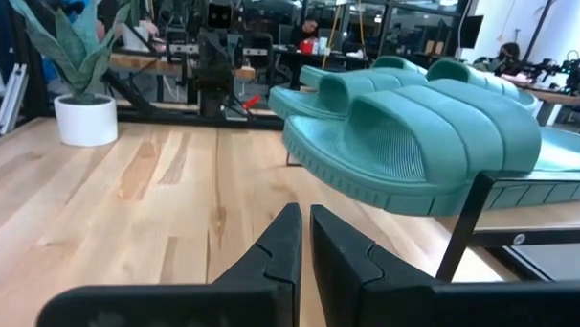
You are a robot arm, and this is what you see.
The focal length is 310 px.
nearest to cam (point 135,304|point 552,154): Point 135,304.
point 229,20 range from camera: 0.545 m.
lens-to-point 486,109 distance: 0.186 m.
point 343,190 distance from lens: 0.182 m.
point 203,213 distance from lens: 0.405 m.
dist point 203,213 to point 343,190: 0.271 m.
